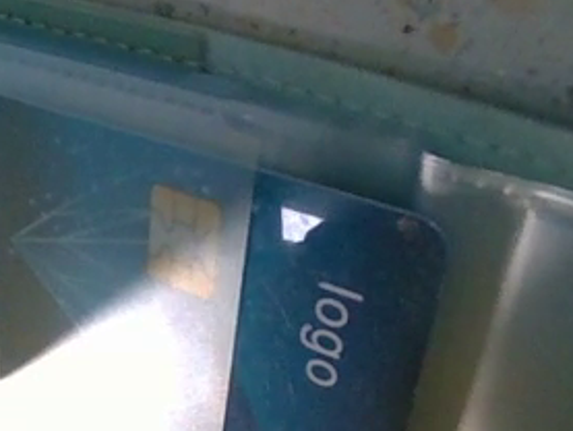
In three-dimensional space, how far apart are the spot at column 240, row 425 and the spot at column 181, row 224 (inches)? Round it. I get 1 inch.
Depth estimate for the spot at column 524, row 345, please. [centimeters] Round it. Around 7 centimeters.
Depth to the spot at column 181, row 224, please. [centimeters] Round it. Somewhere near 8 centimeters.
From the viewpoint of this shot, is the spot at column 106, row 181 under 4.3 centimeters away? nope
